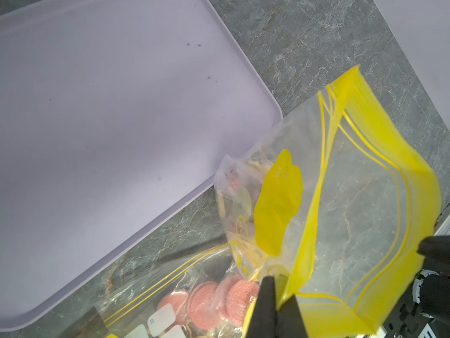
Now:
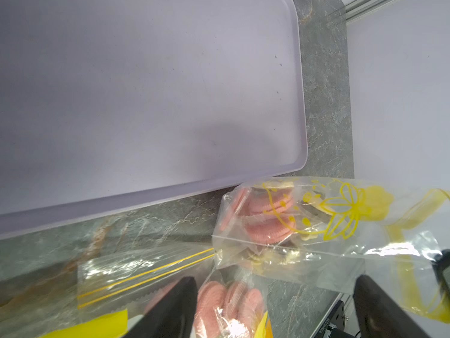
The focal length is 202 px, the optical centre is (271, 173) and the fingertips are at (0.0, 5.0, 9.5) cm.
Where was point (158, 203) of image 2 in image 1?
[133, 246]
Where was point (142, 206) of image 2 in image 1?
[123, 253]
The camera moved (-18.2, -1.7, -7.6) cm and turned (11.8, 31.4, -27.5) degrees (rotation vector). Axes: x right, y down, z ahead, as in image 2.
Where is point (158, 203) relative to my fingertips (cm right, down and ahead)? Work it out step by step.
Same point in image 1: (133, 246)
Lens distortion: small
Without the rotation = (133, 246) rotated by (-11.8, -31.4, 27.5) degrees = (-308, 193)
Parallax in x = -308 - 158 = -466 px
Pixels from centre = -308 - 271 = -579 px
Depth = (focal length × move right - pixels from centre × move ahead) / parallax = (202 × (-18.2) - (-579) × (-7.6)) / (-466) = (-3676.4 - 4400.4) / (-466) = -8076.8 / (-466) = 17.3 cm
Right of the camera ≈ -9.7 cm
Down from the camera ≈ 2.4 cm
From the fingertips = (right, down, depth) - fingertips = (-9.7, 2.4, 17.3) - (0.0, 5.0, 9.5) = (-9.7, -2.6, 7.8) cm
Would the fingertips close on that exact spot? no
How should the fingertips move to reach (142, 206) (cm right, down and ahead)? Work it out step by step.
Same point in image 1: (123, 253)
Lens distortion: small
Without the rotation = (123, 253) rotated by (-11.8, -31.4, 27.5) degrees = (-384, 198)
Parallax in x = -384 - 142 = -526 px
Pixels from centre = -384 - 271 = -655 px
Depth = (focal length × move right - pixels from centre × move ahead) / parallax = (202 × (-18.2) - (-655) × (-7.6)) / (-526) = (-3676.4 - 4978) / (-526) = -8654.4 / (-526) = 16.5 cm
Right of the camera = (x - centre x) × depth / focal length = (142 - 271) × 16.5 / 202 = -10.5 cm
Down from the camera = (y - centre y) × depth / focal length = (206 - 173) × 16.5 / 202 = 2.7 cm
From the fingertips = (right, down, depth) - fingertips = (-10.5, 2.7, 16.5) - (0.0, 5.0, 9.5) = (-10.5, -2.3, 7.0) cm
Would the fingertips close on that exact spot? no
